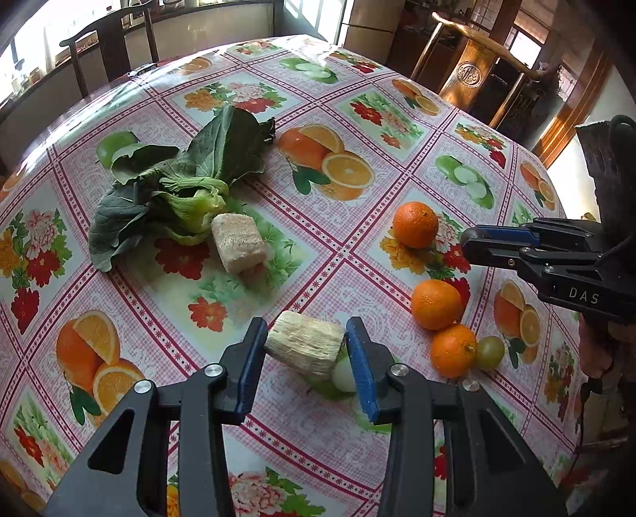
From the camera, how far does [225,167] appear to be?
6.59 inches

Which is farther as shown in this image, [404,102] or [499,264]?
[404,102]

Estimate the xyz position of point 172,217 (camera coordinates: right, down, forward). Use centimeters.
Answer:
(-8.5, -2.7, 13.8)

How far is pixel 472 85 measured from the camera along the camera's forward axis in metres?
0.557

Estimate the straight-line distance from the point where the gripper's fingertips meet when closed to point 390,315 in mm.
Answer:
63

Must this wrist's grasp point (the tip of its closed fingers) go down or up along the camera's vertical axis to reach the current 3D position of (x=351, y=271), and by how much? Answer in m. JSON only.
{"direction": "up", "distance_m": 0.027}

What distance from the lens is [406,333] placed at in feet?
0.495

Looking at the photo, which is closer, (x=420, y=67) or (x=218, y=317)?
(x=218, y=317)

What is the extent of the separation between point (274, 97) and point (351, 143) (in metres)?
0.100

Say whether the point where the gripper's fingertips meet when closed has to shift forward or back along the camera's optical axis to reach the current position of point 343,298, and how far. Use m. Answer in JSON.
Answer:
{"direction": "forward", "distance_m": 0.025}

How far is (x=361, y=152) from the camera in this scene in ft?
0.723

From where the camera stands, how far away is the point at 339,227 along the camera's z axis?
180 mm

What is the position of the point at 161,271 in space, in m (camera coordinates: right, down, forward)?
(-0.096, 0.007, 0.143)

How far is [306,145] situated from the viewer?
206 millimetres

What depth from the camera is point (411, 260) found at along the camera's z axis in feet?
0.582

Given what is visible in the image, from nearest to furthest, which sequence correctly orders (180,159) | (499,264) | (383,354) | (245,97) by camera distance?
(383,354)
(499,264)
(180,159)
(245,97)

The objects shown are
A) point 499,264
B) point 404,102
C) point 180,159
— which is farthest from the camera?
point 404,102

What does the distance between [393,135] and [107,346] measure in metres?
0.333

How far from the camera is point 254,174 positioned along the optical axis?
18.5 cm

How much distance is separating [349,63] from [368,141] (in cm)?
19.8

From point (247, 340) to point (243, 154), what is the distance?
0.141 meters

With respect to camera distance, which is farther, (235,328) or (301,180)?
(301,180)

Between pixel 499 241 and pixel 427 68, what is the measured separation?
1.039 meters

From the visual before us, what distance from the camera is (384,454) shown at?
4.39 inches

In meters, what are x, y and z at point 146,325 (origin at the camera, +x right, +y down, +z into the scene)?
(-0.101, 0.041, 0.127)

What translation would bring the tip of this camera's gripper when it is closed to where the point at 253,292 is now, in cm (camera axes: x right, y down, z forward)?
(-3.2, -1.5, 1.8)

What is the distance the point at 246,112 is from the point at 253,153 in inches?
1.44
